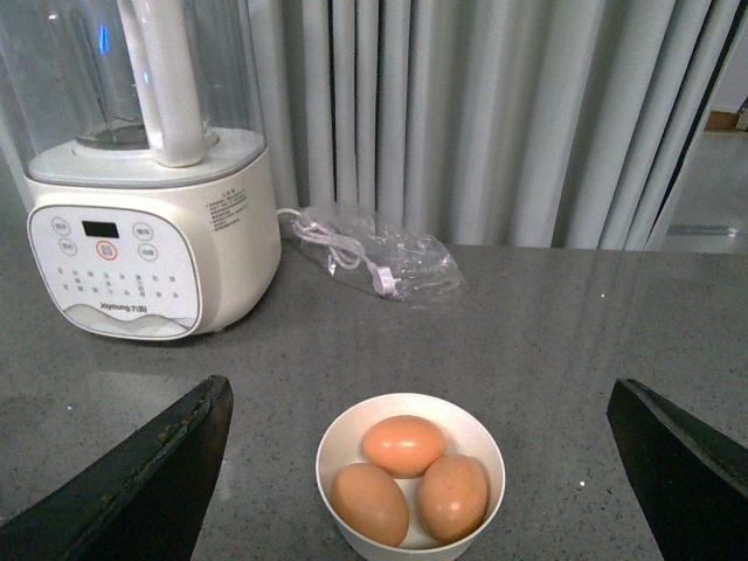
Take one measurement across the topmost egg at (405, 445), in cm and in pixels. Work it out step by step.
Real size: about 4.5 cm
Endpoints: (380, 420), (427, 468)
Size in the image = sqrt((427 - 380)^2 + (468 - 420)^2) = 67 px
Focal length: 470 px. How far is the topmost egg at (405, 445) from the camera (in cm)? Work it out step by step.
Distance from the camera = focal length * real size / size in the image = 470 * 4.5 / 67 = 31.6 cm
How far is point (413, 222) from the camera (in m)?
0.669
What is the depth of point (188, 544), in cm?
8.5
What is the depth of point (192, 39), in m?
0.355
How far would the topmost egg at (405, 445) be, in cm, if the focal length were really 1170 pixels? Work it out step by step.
Distance from the camera = focal length * real size / size in the image = 1170 * 4.5 / 67 = 78.6 cm
